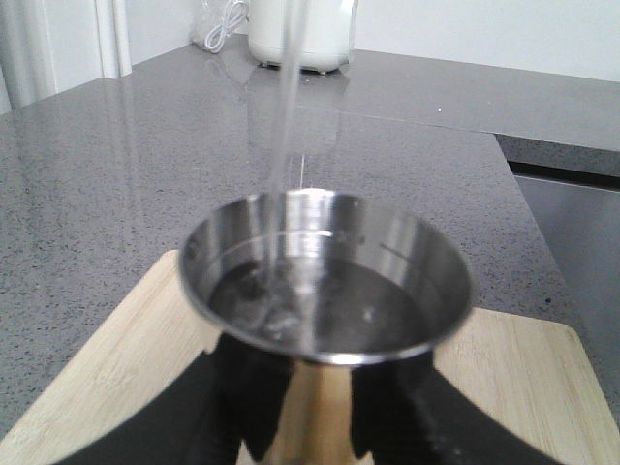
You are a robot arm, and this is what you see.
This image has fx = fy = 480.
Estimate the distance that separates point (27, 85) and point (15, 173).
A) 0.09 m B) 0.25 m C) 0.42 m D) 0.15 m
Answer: B
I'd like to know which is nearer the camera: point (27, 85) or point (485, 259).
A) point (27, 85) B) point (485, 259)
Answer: B
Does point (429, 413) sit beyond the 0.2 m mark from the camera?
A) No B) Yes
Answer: A
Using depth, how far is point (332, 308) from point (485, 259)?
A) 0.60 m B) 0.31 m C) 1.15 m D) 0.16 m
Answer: B
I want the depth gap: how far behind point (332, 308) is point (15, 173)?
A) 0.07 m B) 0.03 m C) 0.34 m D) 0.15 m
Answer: C
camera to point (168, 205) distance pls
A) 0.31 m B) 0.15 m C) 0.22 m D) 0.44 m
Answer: D
